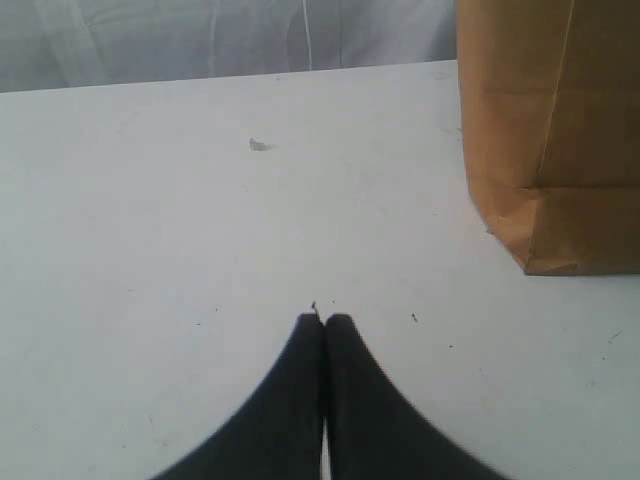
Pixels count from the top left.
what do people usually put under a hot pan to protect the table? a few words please a trivet or heat mat
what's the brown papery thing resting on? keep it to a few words the white surface
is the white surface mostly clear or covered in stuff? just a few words mostly clear
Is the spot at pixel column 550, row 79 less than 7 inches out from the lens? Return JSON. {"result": false}
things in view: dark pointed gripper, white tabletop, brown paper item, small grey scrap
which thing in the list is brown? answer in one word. paper
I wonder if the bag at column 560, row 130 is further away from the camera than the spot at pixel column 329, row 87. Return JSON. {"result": false}
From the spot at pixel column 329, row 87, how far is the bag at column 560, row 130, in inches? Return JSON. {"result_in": 16.7}
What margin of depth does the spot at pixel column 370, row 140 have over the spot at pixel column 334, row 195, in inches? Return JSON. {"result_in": 3.7}
